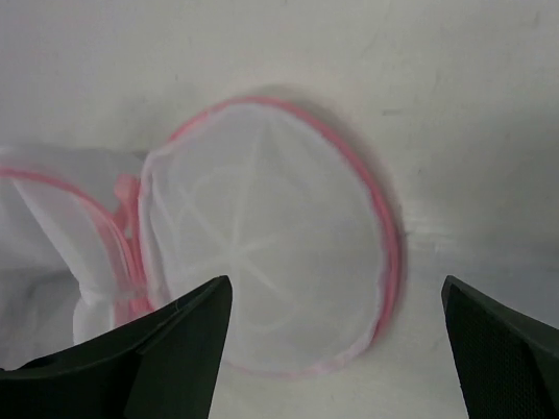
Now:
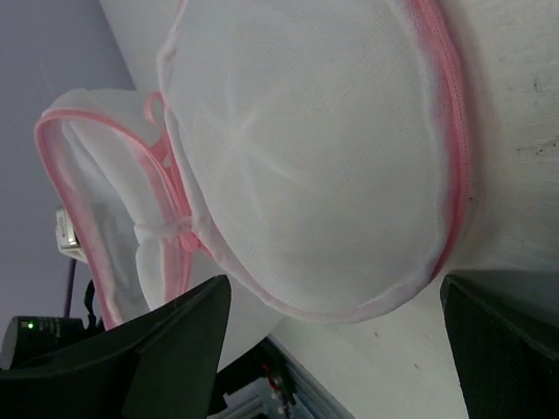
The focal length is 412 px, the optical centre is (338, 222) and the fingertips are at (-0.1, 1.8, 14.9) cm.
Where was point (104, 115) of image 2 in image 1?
[62, 179]
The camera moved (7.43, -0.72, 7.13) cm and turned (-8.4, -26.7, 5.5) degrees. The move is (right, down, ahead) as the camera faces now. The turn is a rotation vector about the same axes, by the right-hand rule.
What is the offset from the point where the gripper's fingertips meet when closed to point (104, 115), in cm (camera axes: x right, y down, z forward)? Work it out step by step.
In image 1: (62, 179)
Lens distortion: small
With the camera's turn undone = (62, 179) rotated by (8.4, 26.7, -5.5) degrees = (279, 143)
Shift in x = 279 - 104 = 175 px
Pixels from centre = 279 - 338 = -59 px
Depth = (focal length * move right - pixels from centre * move ahead) / shift = (412 * 7.43 - (-59) * 7.13) / 175 = (3061.16 - (-420.67)) / 175 = 3481.83 / 175 = 19.9 cm
Right of the camera ≈ -11.4 cm
Down from the camera ≈ -5.3 cm
Offset = (right, down, depth) - fingertips = (-11.4, -5.3, 19.9) - (-0.1, 1.8, 14.9) = (-11.3, -7.1, 5.0) cm
Between the fingers? no
